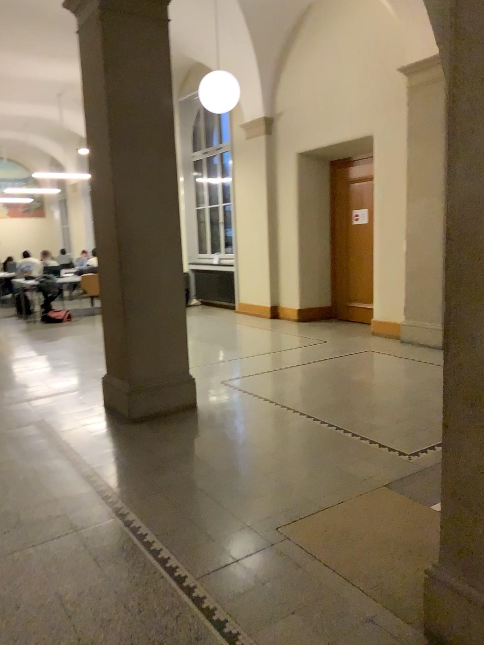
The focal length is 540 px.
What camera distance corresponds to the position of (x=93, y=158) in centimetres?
426

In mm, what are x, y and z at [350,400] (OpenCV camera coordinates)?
(917, 714, 4480)

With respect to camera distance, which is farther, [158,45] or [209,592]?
[158,45]

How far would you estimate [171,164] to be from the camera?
4.19 meters

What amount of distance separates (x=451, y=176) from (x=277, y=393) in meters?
3.36

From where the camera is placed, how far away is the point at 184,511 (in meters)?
2.79

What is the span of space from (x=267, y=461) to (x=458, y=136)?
2337mm

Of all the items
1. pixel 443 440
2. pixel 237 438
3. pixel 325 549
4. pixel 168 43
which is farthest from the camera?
pixel 168 43

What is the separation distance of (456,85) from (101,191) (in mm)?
3135

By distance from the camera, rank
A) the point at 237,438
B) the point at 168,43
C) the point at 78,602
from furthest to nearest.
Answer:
the point at 168,43, the point at 237,438, the point at 78,602

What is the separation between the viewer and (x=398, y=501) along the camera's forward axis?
9.22 ft

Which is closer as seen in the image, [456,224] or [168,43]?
[456,224]

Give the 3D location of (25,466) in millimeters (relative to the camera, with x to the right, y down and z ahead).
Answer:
(-1394, 975, 3459)

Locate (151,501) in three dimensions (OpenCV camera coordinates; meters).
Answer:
(-0.49, 1.01, 2.91)

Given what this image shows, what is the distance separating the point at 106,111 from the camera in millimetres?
4020

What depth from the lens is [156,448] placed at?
364 centimetres

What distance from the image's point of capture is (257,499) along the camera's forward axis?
289cm

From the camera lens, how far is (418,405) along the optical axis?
420 centimetres

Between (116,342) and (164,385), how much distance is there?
534 millimetres

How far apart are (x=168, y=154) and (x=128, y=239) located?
739 mm

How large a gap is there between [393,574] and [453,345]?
1125 mm

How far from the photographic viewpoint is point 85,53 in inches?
161

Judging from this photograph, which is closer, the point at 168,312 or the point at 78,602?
the point at 78,602
